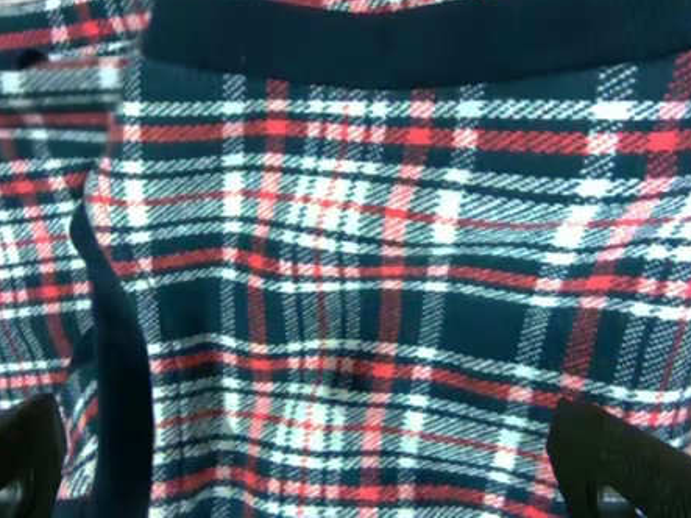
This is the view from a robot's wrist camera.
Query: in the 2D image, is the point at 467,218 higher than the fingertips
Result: yes
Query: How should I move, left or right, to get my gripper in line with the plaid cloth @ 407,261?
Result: right
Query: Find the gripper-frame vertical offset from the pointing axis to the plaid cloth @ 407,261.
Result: 2.5 cm up
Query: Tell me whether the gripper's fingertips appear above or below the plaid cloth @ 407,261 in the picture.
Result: below
